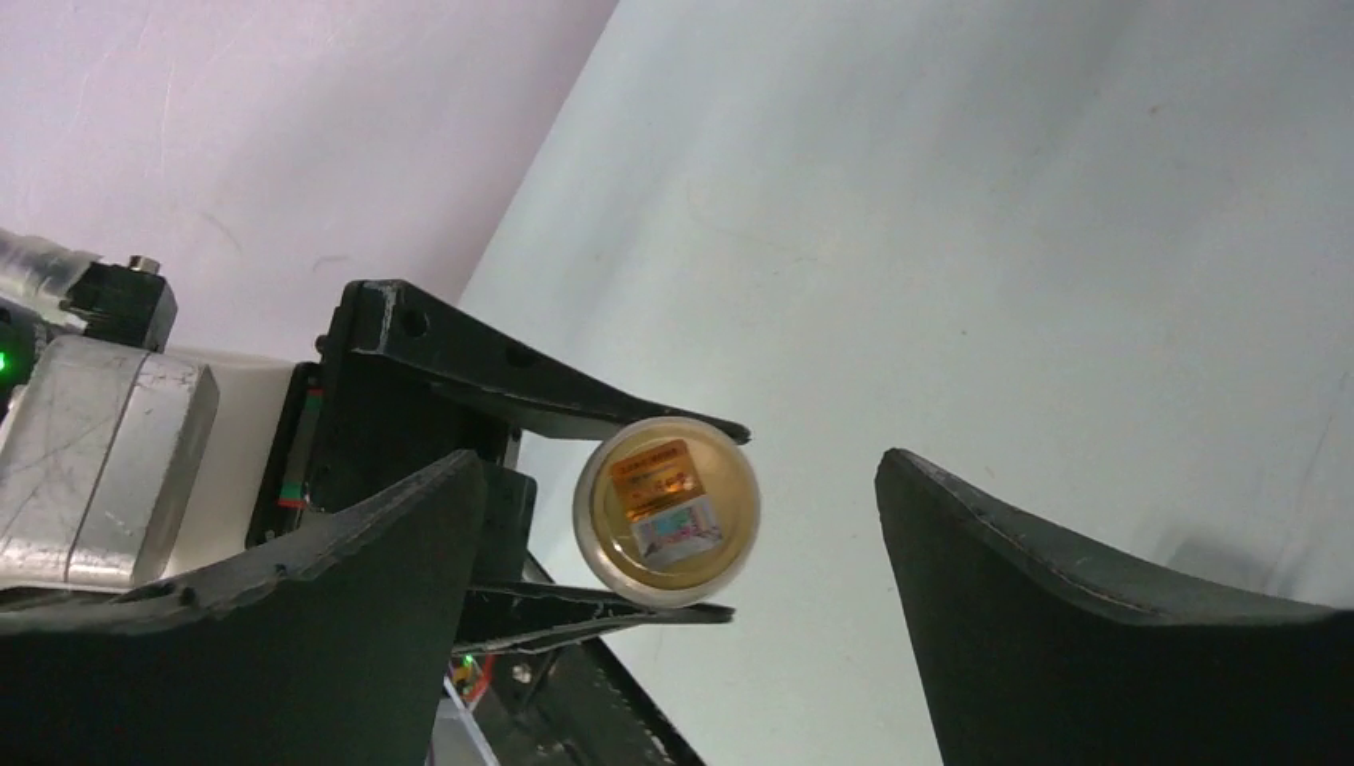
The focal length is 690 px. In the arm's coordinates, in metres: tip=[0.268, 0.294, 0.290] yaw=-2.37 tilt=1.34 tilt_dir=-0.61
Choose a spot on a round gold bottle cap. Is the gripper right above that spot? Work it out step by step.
Round gold bottle cap: at (665, 495)
Spot straight below the gripper: (1009, 581)
Error right in the picture ~ -0.036 m
Error up in the picture ~ 0.006 m
Picture right, in the arm's axes = (cos(yaw), sin(yaw)) = (cos(-2.37), sin(-2.37)) = (-0.717, -0.697)
Picture up, in the arm's axes = (-sin(yaw), cos(yaw)) = (0.697, -0.717)
Move = error right * picture right + error up * picture up = -0.036 * (-0.717, -0.697) + 0.006 * (0.697, -0.717) = (0.030, 0.021) m
Goal = tip + move = (0.268, 0.294) + (0.030, 0.021) = (0.298, 0.315) m
Length of the move = sqrt(0.030**2 + 0.021**2) = 0.037 m
Lined up (within 0.02 m)? 0.037 >= 0.02, so no
